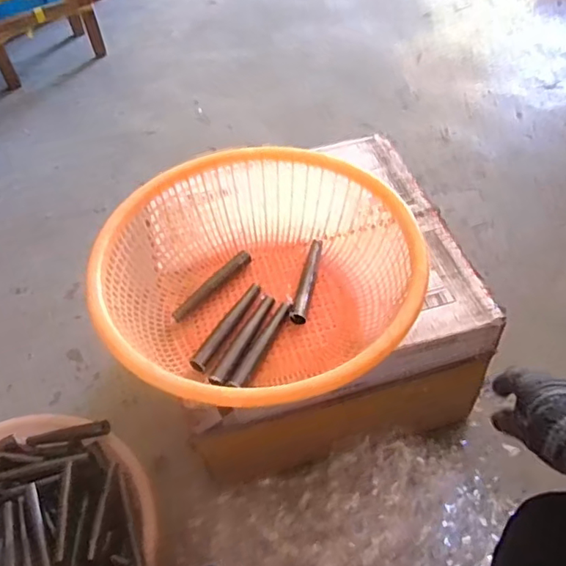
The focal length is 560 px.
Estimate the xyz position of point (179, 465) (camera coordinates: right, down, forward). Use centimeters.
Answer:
(-17.4, 30.5, 92.9)

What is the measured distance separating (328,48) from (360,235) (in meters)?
1.226

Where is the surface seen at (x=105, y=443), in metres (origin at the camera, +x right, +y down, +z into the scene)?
(-0.267, 0.243, 0.837)

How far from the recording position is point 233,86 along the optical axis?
1.616 metres

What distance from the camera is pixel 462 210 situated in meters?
1.268

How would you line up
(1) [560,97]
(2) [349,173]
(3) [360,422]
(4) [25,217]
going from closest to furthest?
1. (2) [349,173]
2. (3) [360,422]
3. (4) [25,217]
4. (1) [560,97]

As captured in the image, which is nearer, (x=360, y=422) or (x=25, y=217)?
(x=360, y=422)

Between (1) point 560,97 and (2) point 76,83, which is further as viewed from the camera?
(2) point 76,83

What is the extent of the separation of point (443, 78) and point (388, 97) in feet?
0.609

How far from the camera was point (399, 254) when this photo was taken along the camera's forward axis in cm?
72.6

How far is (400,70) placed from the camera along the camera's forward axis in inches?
64.45

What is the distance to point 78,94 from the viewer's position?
1652 millimetres

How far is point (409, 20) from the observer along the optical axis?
73.06 inches

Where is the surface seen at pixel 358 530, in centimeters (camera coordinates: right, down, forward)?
(10.5, 34.2, 76.8)

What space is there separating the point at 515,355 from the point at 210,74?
3.823ft

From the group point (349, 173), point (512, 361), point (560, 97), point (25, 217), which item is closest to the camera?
point (349, 173)

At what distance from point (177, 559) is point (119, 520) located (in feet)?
0.358

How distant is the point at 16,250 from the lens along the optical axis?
4.160ft

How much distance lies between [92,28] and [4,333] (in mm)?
1078

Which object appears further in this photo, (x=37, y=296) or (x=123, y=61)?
(x=123, y=61)

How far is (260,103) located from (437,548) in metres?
1.194

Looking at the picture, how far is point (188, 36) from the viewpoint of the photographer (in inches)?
72.16

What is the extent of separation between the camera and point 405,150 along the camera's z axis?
1.472 metres
